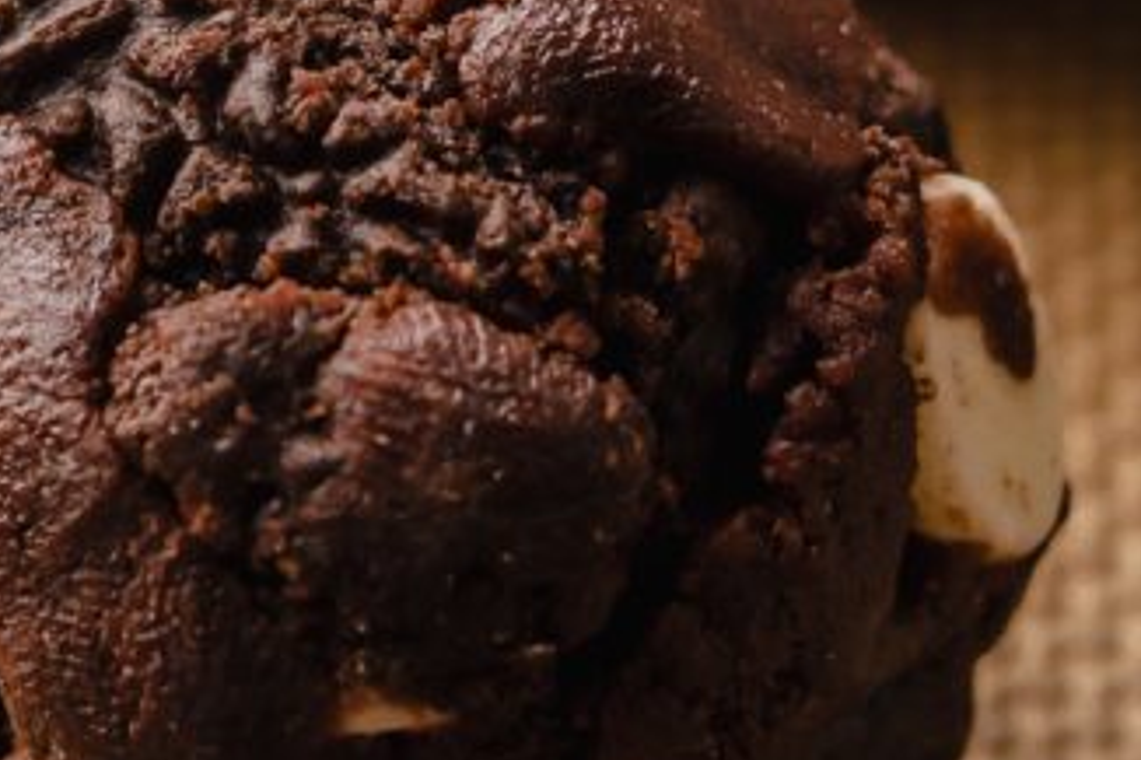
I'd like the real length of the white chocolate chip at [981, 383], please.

0.013 meters.

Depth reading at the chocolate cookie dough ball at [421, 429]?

0.190 meters.

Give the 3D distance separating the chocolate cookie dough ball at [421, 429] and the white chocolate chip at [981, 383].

0.023 meters.

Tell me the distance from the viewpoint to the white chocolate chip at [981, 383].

0.203 meters.

